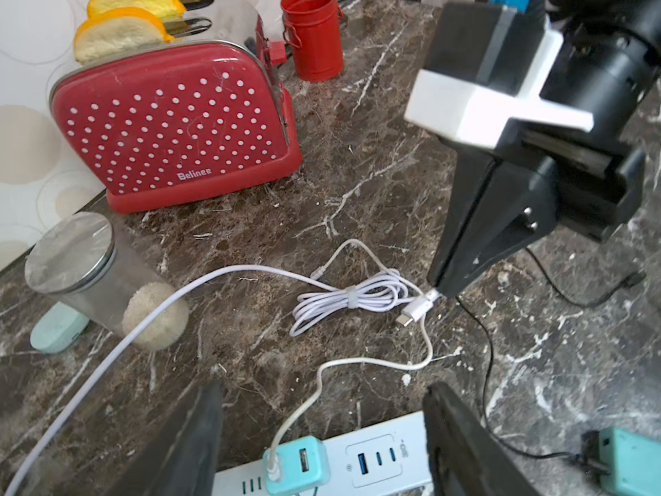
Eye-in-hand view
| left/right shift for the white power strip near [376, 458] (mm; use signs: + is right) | +45 |
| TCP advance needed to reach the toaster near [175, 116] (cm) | 32.6 |
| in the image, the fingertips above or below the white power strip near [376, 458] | above |
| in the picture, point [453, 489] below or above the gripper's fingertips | below |
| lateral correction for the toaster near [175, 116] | left |
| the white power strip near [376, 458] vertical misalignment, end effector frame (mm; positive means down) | +202 |
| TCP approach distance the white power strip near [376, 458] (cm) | 9.4 |
